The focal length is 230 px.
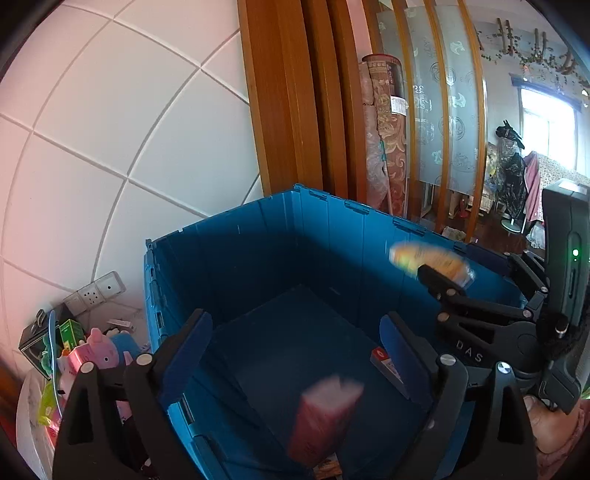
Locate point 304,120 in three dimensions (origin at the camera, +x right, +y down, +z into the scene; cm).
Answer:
(3.1, -39.3, 61.9)

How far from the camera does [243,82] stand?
59.1 cm

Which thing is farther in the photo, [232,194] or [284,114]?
[232,194]

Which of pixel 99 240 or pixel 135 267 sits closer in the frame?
pixel 99 240

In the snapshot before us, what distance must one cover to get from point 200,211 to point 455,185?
45.70 inches

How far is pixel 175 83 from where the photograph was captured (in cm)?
47.2

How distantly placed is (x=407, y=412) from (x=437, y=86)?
125.2cm

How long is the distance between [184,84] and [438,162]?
1153 millimetres

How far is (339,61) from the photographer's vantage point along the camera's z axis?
59.5 cm

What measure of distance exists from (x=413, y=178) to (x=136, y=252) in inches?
49.88

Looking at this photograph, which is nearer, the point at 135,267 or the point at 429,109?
the point at 135,267

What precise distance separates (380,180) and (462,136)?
49.8cm

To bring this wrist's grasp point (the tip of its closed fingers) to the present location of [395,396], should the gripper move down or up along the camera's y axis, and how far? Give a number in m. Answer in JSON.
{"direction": "down", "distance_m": 0.208}

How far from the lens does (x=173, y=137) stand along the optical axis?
0.548 metres

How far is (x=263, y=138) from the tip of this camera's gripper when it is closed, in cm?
60.9

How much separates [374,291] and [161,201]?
63.2 centimetres

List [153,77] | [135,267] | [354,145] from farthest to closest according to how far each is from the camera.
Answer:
1. [354,145]
2. [135,267]
3. [153,77]

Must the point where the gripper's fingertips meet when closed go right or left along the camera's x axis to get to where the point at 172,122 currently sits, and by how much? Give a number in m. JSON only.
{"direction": "left", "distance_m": 0.357}

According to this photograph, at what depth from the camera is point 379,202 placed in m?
1.010

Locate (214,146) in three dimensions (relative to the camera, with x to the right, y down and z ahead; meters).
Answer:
(-0.253, -0.324, 0.639)

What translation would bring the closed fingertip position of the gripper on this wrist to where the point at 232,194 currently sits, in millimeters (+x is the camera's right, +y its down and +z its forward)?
(-209, -224, 616)

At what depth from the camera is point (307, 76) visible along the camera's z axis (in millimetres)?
555

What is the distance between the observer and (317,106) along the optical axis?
643 mm

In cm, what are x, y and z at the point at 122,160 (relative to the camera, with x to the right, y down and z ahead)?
(-49.2, -25.5, 47.8)

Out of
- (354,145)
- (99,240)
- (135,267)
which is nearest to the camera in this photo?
(99,240)

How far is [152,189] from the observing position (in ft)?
1.879

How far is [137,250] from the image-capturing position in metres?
0.605
